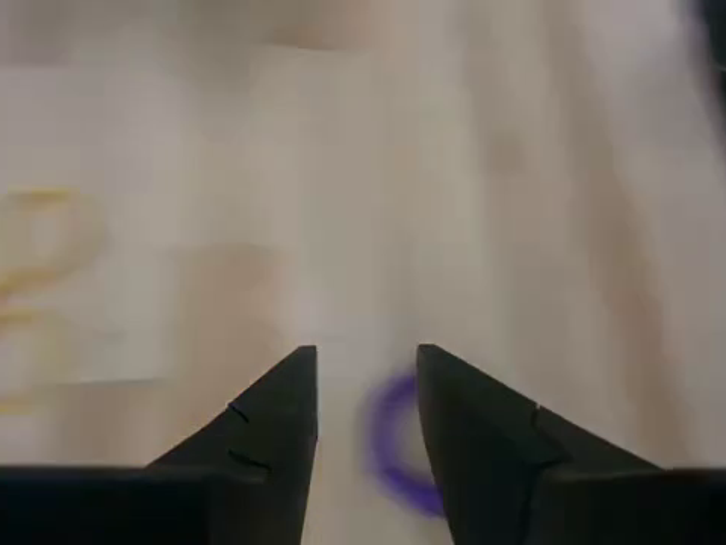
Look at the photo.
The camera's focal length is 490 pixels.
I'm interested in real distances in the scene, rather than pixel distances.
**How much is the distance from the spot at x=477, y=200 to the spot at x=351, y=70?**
8.1 cm

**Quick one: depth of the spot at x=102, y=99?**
19.4 cm

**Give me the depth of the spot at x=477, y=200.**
22.0 cm

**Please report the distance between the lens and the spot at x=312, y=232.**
20.0 cm

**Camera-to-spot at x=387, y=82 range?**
22.5 cm

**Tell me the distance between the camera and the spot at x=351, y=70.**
22.2 cm

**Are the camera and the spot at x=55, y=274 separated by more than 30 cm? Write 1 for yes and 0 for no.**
0

